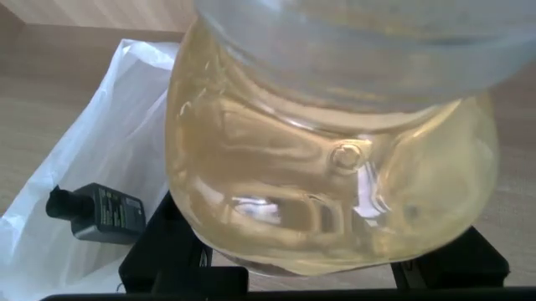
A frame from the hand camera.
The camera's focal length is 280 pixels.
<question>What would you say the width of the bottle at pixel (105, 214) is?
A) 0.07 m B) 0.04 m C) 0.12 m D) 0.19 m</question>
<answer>A</answer>
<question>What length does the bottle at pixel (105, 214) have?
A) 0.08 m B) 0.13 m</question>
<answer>B</answer>
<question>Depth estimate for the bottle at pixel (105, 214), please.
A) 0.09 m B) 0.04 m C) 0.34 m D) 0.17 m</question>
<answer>C</answer>
